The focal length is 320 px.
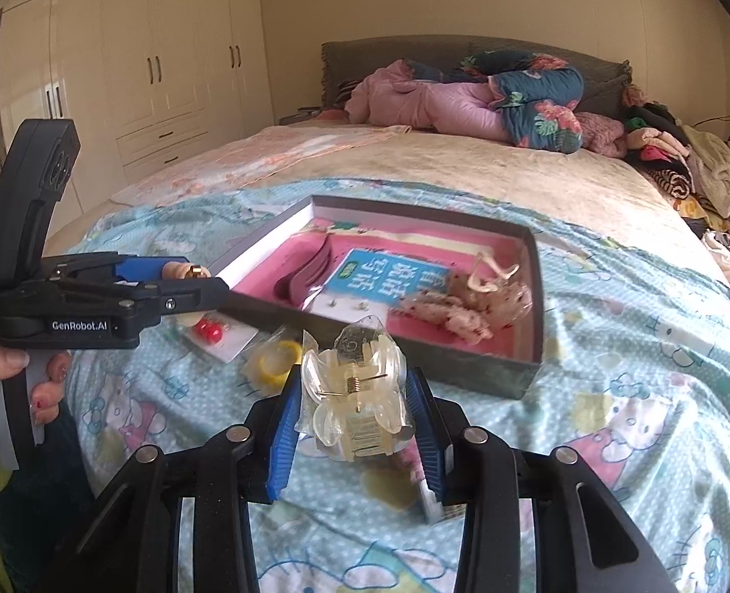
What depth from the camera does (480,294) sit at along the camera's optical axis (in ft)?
0.835

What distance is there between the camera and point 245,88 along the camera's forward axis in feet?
7.240

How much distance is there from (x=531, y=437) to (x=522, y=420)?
1.5 cm

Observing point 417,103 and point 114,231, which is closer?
point 114,231

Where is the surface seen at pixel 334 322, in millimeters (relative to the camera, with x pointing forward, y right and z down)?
(223, -22, 19)

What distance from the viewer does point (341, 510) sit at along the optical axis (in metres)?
0.148

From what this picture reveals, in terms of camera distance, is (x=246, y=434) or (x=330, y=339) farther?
(x=330, y=339)

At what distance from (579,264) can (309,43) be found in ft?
9.183

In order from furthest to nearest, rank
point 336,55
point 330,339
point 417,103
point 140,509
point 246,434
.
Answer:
point 336,55
point 417,103
point 330,339
point 246,434
point 140,509

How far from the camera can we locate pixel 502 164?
730 millimetres

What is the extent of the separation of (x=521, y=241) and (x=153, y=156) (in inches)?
94.86

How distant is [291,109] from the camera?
2489 mm

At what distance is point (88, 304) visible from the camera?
92 mm

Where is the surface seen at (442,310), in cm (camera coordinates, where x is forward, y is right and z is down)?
(24.8, 6.3, 1.1)

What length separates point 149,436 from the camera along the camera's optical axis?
0.182 meters

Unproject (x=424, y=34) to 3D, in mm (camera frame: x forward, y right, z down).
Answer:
(1622, 441, -1868)

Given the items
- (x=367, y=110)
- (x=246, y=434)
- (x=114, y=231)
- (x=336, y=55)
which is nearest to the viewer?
(x=246, y=434)

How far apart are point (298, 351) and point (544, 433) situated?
185 millimetres

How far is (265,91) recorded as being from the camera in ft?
7.920

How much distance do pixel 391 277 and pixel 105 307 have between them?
26.3cm

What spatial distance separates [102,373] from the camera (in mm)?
230

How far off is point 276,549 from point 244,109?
301.3 cm

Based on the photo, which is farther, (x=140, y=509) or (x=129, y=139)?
(x=129, y=139)
